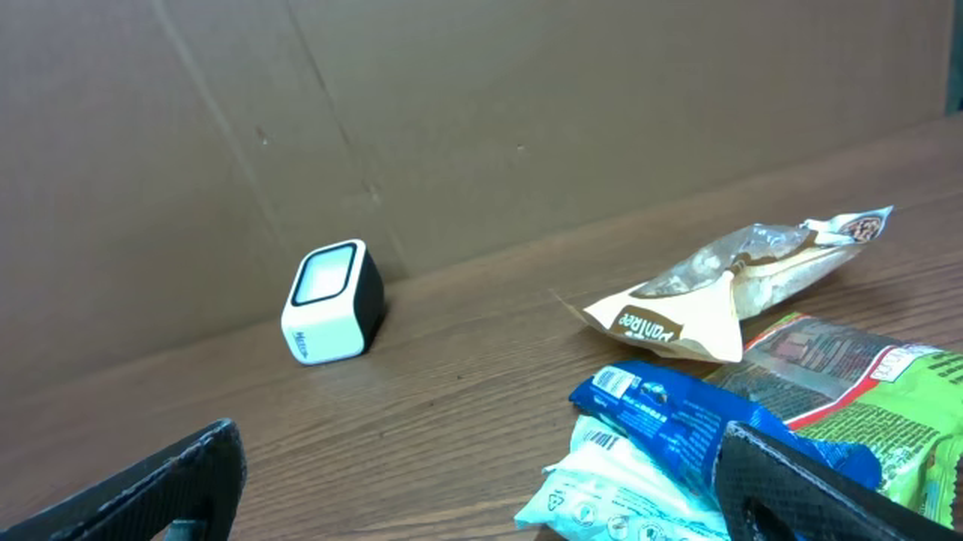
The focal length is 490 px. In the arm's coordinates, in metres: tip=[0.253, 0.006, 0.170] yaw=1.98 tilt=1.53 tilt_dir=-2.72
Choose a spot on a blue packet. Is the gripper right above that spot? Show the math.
Blue packet: at (670, 411)
Going straight down, the gripper lands: below the picture
Error right in the picture ≈ 0.059 m
Error up in the picture ≈ 0.125 m
Picture right, in the arm's axes = (cos(yaw), sin(yaw)) = (cos(1.98), sin(1.98)) = (-0.398, 0.917)
Picture up, in the arm's axes = (-sin(yaw), cos(yaw)) = (-0.917, -0.398)
Move = error right · picture right + error up · picture up = 0.059 · (-0.398, 0.917) + 0.125 · (-0.917, -0.398) = (-0.138, 0.004) m
Goal = tip + move = (0.253, 0.006) + (-0.138, 0.004) = (0.115, 0.010) m
Distance to move = √((-0.138)² + 0.004²) = 0.138 m
Lined up (within 0.02 m)? 0.138 ≥ 0.02, so no
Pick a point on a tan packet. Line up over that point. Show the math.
Tan packet: at (673, 316)
Going straight down, the gripper lands: below the picture
Error right in the picture ≈ 0.092 m
Error up in the picture ≈ 0.217 m
Picture right, in the arm's axes = (cos(yaw), sin(yaw)) = (cos(1.98), sin(1.98)) = (-0.398, 0.917)
Picture up, in the arm's axes = (-sin(yaw), cos(yaw)) = (-0.917, -0.398)
Move = error right · picture right + error up · picture up = 0.092 · (-0.398, 0.917) + 0.217 · (-0.917, -0.398) = (-0.236, -0.002) m
Goal = tip + move = (0.253, 0.006) + (-0.236, -0.002) = (0.017, 0.004) m
Distance to move = √((-0.236)² + (-0.002)²) = 0.236 m
Already lined up (within 0.02 m)? 0.236 ≥ 0.02, so no
